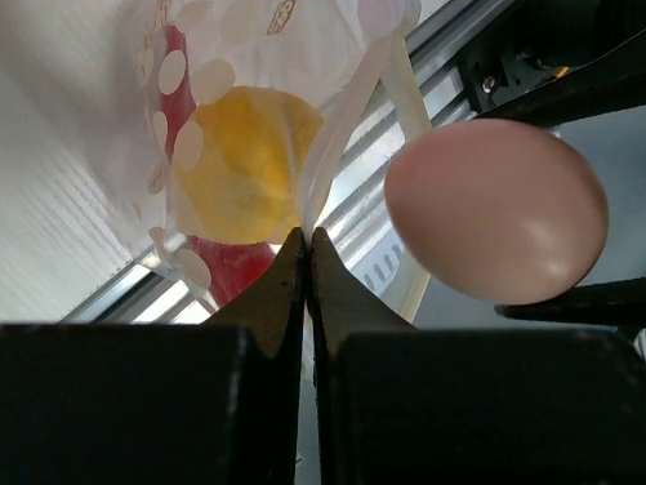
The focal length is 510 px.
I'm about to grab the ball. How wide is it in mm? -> 53 millimetres.
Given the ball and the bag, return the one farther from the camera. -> The bag.
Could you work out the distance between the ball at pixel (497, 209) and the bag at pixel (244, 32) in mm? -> 112 millimetres.
